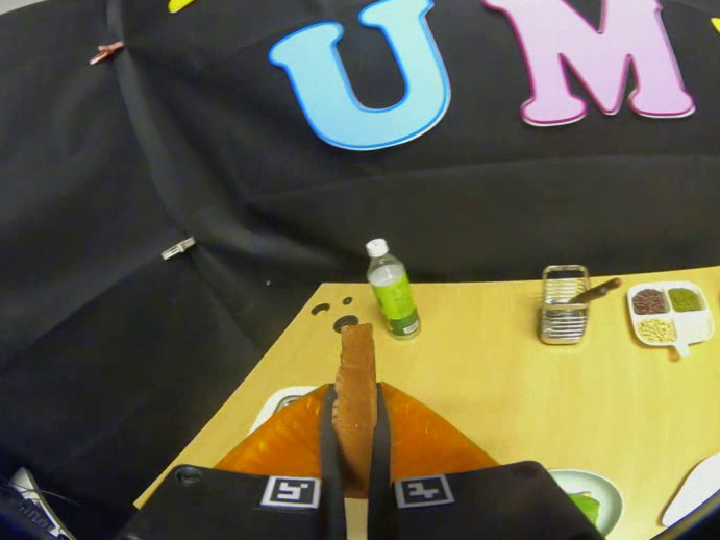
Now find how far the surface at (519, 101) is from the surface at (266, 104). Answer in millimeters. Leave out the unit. 501
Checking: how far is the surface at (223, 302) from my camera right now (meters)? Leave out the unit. 0.983
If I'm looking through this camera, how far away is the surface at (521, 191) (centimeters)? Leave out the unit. 55.8
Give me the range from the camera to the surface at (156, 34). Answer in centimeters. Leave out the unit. 56.2
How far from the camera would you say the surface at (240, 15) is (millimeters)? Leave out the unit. 488
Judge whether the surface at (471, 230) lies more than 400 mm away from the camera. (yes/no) yes
